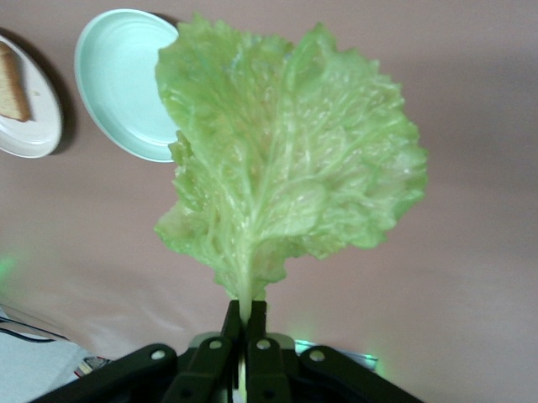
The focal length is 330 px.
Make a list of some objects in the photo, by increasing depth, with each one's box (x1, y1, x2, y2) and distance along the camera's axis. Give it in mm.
mint green plate: [75, 9, 178, 162]; 426 mm
white plate: [0, 35, 62, 158]; 541 mm

